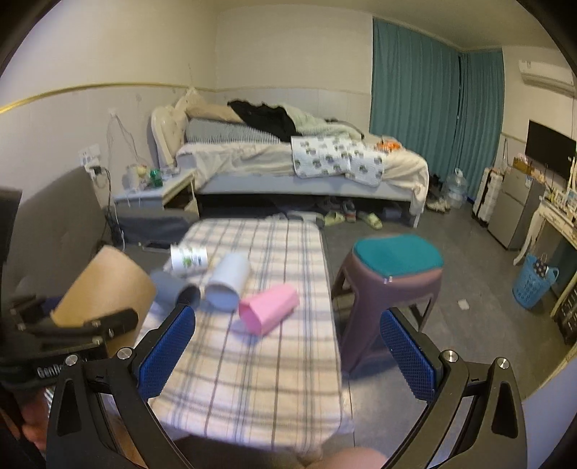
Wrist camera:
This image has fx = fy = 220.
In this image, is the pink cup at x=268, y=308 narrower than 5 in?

yes

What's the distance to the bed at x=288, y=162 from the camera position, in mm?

about 1488 mm

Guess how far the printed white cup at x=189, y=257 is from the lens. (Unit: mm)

about 448 mm

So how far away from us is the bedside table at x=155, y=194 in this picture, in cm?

about 102.4 cm

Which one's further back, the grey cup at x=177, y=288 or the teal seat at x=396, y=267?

the teal seat

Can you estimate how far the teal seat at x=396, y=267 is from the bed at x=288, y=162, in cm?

about 114.7 cm

